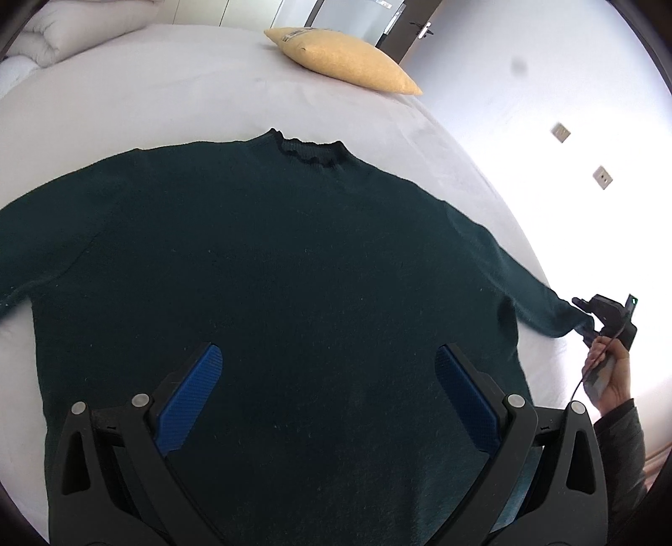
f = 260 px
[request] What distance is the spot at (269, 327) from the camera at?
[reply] Somewhere near 22.2cm.
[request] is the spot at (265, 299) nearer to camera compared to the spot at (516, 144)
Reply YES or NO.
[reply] YES
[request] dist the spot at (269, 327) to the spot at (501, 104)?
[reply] Close to 187.9cm.
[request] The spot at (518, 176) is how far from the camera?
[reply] The spot at (518, 176) sits about 118.1cm away.
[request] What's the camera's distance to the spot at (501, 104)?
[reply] Looks like 115.0cm.
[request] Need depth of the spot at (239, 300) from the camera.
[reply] That's 22.4cm.
